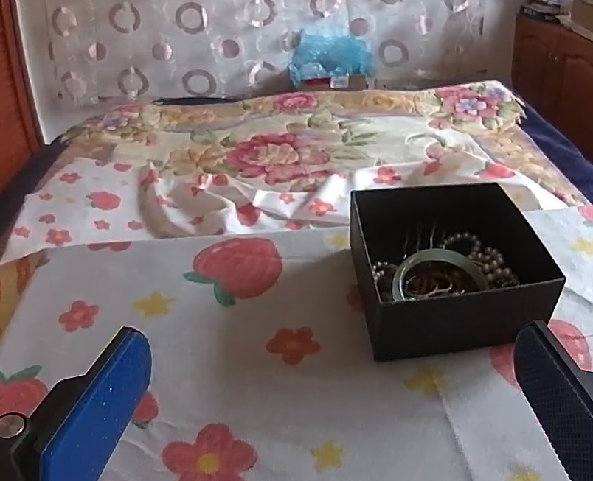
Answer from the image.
How far does the camera sit from the flowered bedspread near [305, 150]? No need to be exact. 117 cm
Is the open black cardboard box near [453, 272] less than 20 cm from the camera? no
From where this photo was taken, how far away is the strawberry-print white cloth near [305, 445]? No need to be exact. 25 cm
If I'm looking through this camera, how far away is point [367, 12]? No need to be exact. 191 cm
How far off is point [9, 333] from whoever took this picture? No need to be exact. 32 cm
